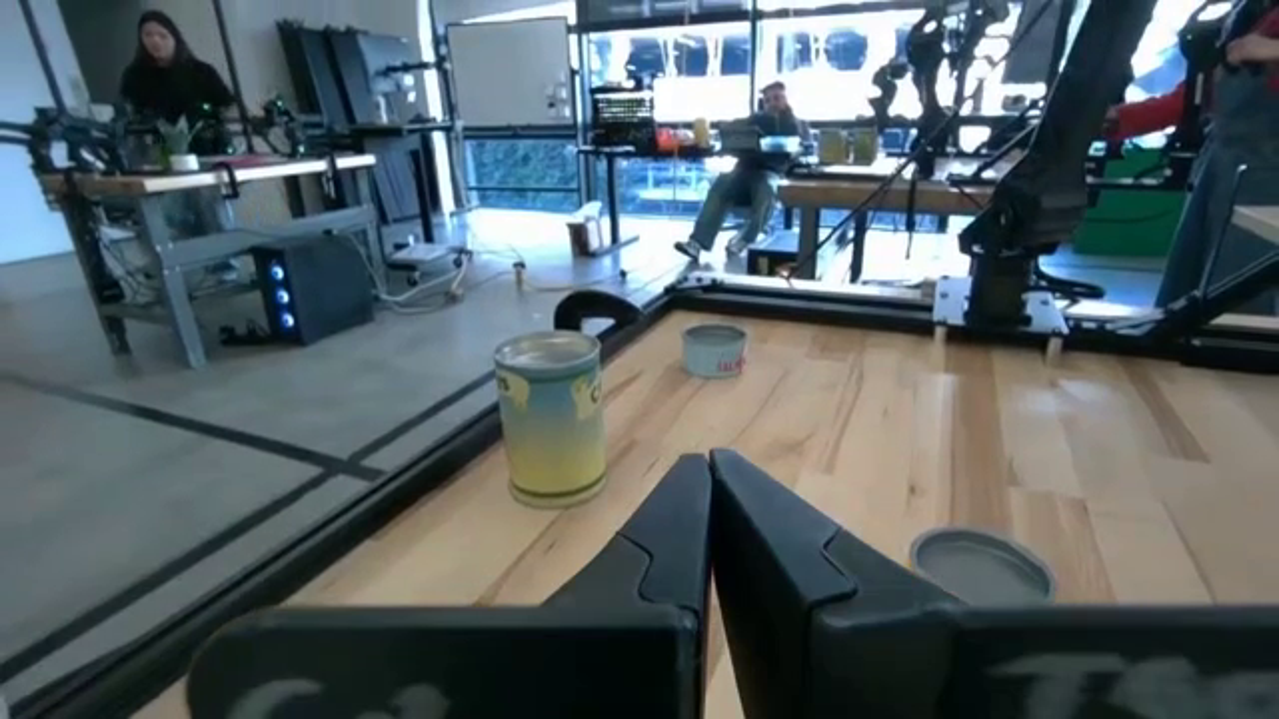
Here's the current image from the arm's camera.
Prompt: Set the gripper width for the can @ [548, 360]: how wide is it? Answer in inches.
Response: 2.5 inches

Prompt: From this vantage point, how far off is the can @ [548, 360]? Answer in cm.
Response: 39.7 centimetres

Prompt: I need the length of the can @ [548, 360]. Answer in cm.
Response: 11.5 centimetres

